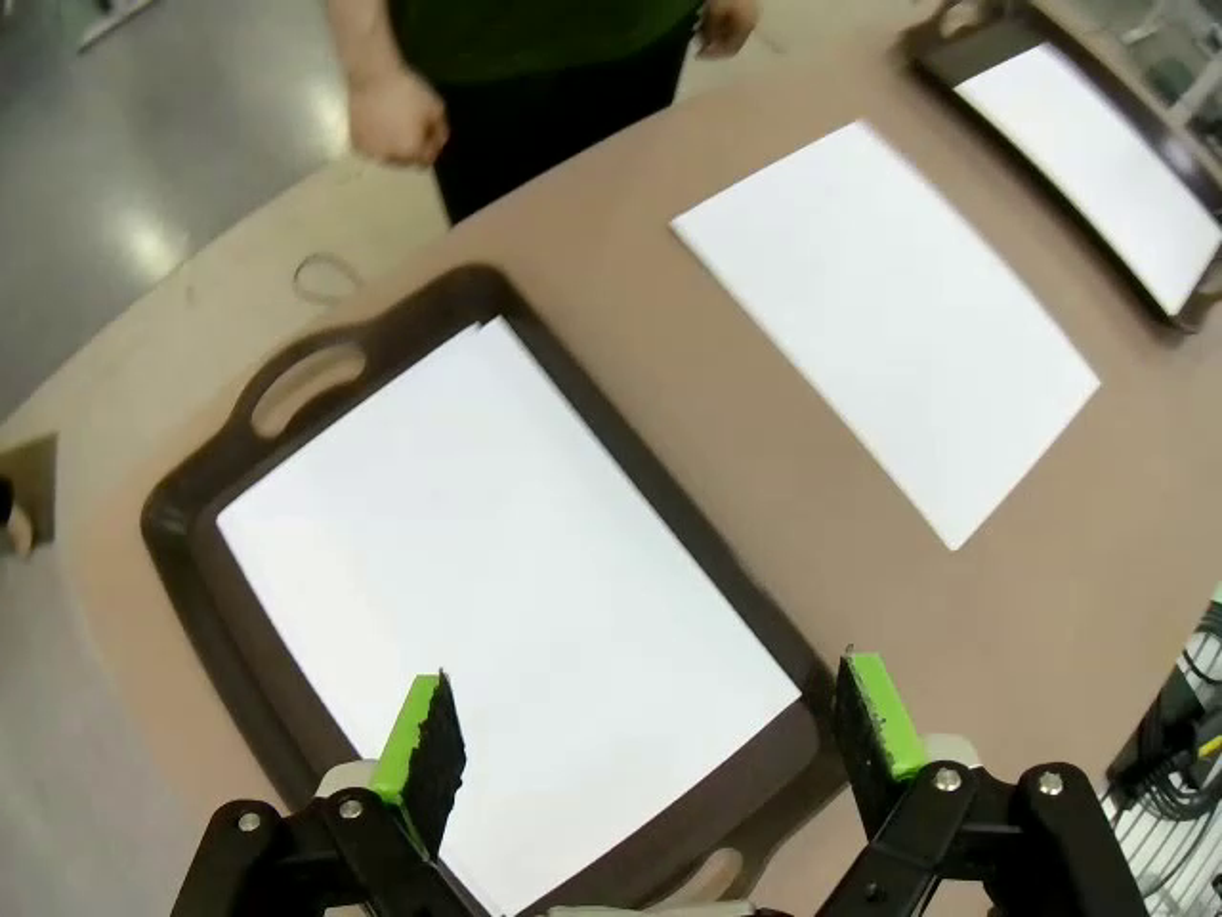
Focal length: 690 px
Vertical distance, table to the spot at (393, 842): 30 centimetres
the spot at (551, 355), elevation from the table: 2 centimetres
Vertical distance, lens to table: 40 centimetres
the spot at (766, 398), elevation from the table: 0 centimetres
